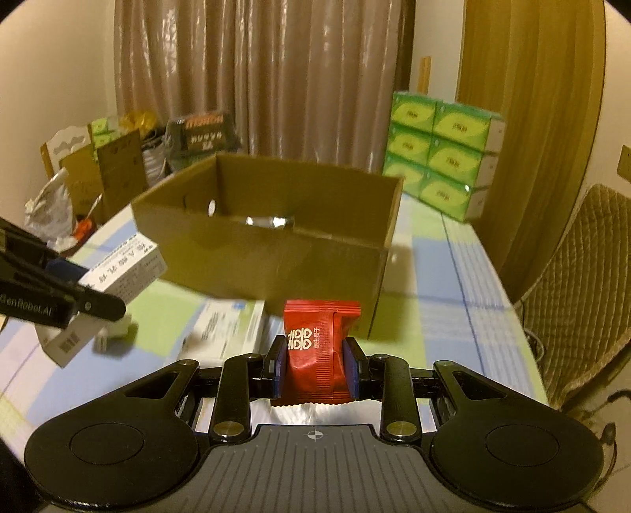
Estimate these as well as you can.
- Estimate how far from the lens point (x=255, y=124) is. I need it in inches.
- Close to 53.5 in.
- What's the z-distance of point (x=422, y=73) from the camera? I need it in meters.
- 0.841 m from the camera.
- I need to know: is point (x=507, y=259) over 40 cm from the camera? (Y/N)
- Y
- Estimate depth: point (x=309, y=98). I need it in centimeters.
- It's 128.6 cm away.
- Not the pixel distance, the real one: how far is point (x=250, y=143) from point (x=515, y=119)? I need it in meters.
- About 1.241 m apart.
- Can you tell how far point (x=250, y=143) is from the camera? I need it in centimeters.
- Close to 141.2 cm.
